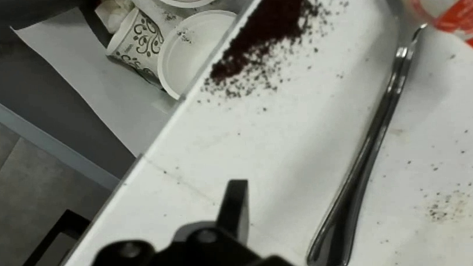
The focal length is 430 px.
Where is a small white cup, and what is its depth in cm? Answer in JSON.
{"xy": [136, 43], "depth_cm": 64.9}
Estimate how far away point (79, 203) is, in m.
1.130
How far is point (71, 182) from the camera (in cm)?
110.9
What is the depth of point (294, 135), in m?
0.194
